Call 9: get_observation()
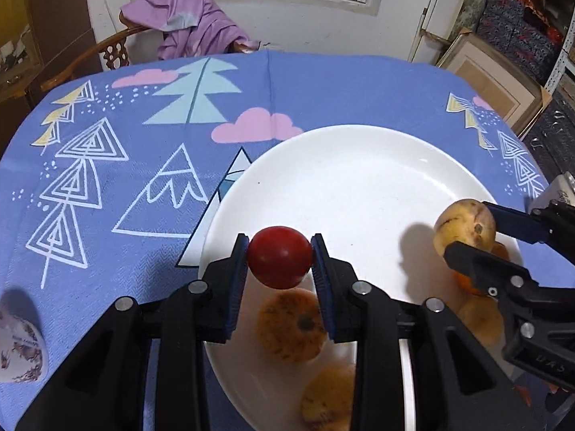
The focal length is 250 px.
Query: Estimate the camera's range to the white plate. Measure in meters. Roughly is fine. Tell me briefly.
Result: Close to 0.19 m.
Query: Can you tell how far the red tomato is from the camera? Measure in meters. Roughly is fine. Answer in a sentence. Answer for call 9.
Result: It's about 0.10 m away.
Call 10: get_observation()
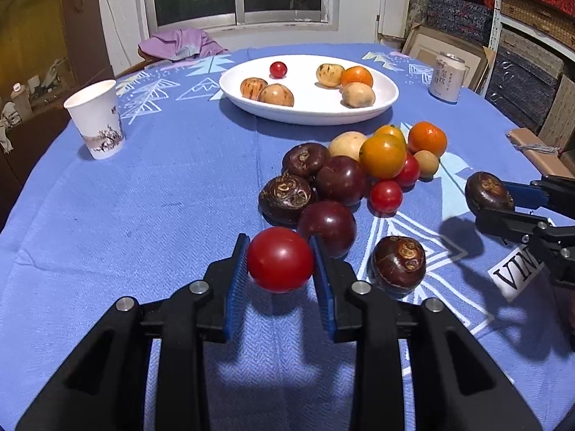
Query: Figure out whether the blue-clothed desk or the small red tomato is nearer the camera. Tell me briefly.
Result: Closer: the small red tomato
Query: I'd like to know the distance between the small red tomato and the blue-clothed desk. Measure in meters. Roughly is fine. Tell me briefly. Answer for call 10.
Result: roughly 0.18 m
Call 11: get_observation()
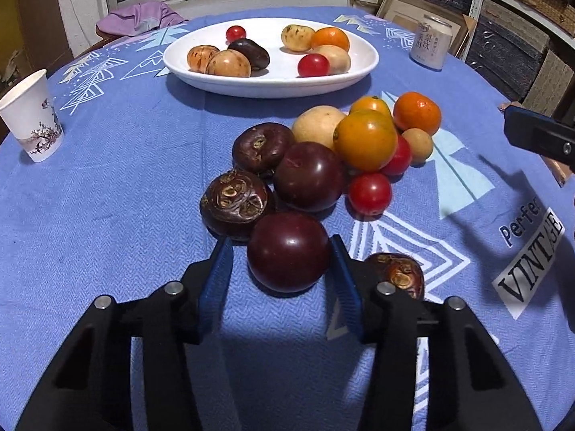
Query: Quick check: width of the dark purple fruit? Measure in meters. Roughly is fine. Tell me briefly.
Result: roughly 0.04 m
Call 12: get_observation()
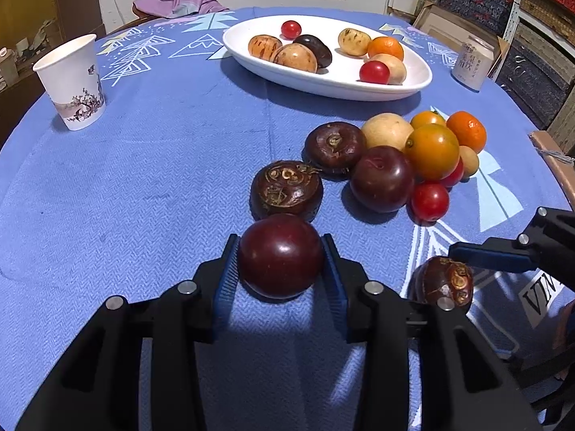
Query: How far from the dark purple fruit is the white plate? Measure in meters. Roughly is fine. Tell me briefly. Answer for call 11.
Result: Just about 0.14 m.
